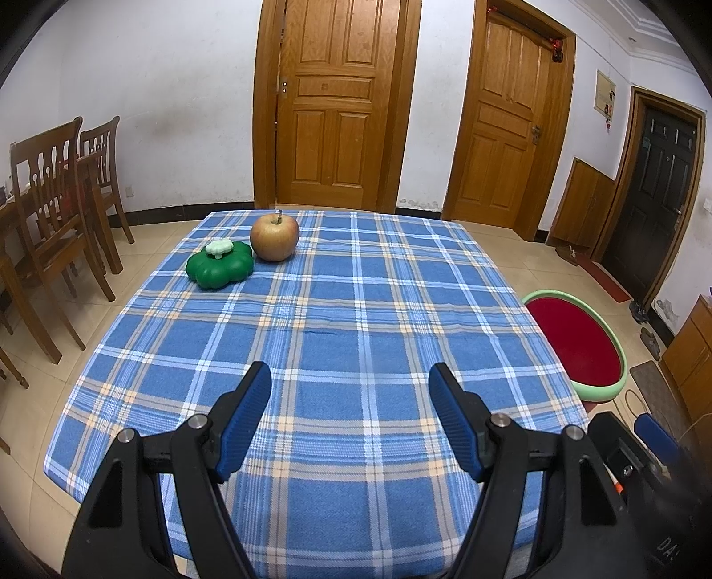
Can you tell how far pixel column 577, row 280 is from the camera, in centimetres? It's 161.9 centimetres away.
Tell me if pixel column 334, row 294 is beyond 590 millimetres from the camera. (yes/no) No.
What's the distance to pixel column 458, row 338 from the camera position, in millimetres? About 282 millimetres from the camera.
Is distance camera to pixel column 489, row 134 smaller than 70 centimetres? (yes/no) No.
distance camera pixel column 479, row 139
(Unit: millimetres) Around 1698 millimetres.
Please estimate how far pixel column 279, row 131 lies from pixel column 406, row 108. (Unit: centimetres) My estimate is 91.4 centimetres.
